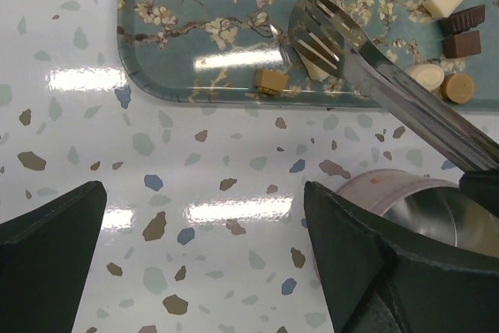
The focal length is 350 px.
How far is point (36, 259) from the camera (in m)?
0.09
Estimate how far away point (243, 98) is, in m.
0.27
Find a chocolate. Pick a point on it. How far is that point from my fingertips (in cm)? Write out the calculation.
Where the fingertips would meet: pixel (202, 187), depth ≈ 14.8 cm
Chocolate: pixel (464, 44), depth ≈ 28.6 cm
Ahead = object depth - fingertip depth = 28.6 - 14.8 = 13.8 cm
Right of the fingertips ≈ 21.2 cm
Down from the fingertips ≈ -9.7 cm
Straight-line distance = sqrt(ahead^2 + right^2 + down^2) = sqrt(13.8^2 + 21.2^2 + (-9.7)^2) = 27.1 cm
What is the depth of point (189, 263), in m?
0.28
